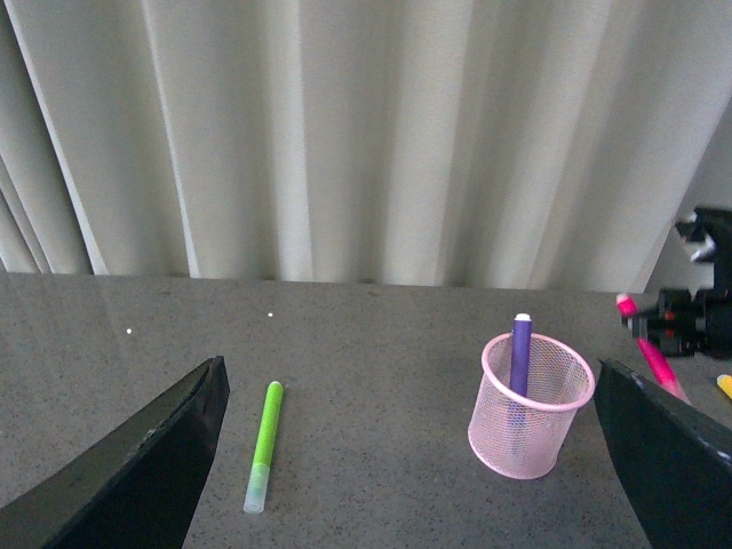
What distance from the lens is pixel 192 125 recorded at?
52.8 cm

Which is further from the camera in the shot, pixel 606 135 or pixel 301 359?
pixel 606 135

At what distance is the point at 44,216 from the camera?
591mm

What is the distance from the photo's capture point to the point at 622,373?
0.092m

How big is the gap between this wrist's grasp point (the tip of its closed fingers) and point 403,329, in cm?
47.2

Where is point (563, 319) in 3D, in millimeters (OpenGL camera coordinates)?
(263, -51, -606)

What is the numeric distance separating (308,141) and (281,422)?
0.312 metres

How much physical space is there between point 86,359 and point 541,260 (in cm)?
58.7

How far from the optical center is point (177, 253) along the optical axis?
0.669 metres

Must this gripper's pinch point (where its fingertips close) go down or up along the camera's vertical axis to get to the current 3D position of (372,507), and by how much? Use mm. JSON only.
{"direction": "down", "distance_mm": 160}

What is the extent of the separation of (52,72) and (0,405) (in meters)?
0.348

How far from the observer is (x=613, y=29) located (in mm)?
479

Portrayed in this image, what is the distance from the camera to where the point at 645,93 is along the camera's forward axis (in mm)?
539

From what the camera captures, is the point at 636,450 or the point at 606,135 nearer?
the point at 636,450

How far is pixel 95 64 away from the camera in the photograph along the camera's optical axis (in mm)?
506

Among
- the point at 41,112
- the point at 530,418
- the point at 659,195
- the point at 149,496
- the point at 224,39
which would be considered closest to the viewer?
the point at 149,496

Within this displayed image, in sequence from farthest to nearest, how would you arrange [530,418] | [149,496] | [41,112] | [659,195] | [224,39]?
[659,195] → [41,112] → [224,39] → [530,418] → [149,496]

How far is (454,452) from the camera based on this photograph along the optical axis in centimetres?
41.3

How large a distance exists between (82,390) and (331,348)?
0.851ft

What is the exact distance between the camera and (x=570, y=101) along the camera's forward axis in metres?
0.509

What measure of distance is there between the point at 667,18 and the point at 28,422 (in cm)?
77.0

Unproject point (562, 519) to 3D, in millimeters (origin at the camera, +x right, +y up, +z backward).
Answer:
(157, -191, -362)

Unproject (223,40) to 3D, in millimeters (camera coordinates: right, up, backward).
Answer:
(-156, 264, -496)

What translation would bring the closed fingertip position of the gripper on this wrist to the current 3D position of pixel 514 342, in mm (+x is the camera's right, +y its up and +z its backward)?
(119, -32, -293)

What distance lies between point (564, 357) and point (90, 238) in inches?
23.30

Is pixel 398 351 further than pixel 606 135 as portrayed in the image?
No

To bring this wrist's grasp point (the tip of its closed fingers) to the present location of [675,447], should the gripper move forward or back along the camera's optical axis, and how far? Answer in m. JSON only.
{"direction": "back", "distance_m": 0.025}
